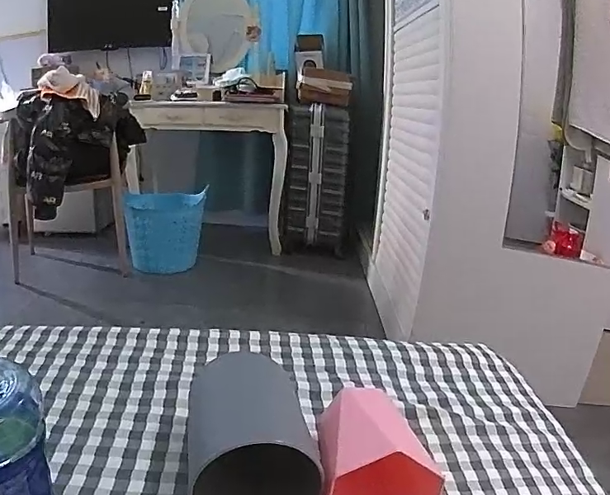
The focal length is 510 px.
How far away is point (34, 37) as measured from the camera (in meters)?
2.516

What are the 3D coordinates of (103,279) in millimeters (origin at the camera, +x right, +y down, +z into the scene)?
(-801, 115, 1925)

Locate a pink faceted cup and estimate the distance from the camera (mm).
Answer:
[371,473], 234 mm

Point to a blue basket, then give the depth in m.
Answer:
(164, 231), 1.991 m

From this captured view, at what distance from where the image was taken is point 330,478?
0.782 ft

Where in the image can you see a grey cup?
[247, 457]

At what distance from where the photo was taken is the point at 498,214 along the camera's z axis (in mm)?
1205

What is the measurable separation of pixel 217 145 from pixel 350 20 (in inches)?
38.91

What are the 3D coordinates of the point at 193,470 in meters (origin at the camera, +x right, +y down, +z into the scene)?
(-0.052, 0.109, 0.227)

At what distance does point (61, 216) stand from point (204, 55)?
112.2cm

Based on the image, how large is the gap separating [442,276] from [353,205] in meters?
1.234

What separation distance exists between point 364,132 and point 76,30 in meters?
1.634

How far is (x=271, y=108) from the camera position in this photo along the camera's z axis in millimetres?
2246

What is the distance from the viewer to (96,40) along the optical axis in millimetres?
2491

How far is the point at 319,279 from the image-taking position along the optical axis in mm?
2163

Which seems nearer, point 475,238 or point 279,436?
point 279,436

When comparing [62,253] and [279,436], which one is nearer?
[279,436]

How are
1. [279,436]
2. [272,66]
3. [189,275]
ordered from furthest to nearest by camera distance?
[272,66] > [189,275] > [279,436]

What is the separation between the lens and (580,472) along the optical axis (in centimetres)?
33.0

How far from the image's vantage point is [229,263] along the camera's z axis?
2.234 metres
